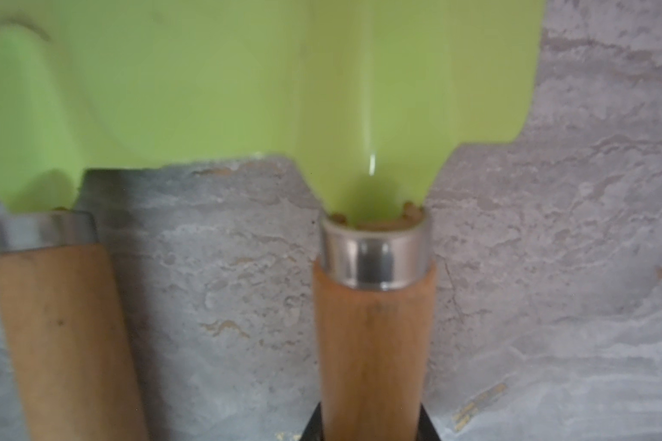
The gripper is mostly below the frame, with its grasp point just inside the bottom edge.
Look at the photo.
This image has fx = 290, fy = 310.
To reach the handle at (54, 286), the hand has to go left.
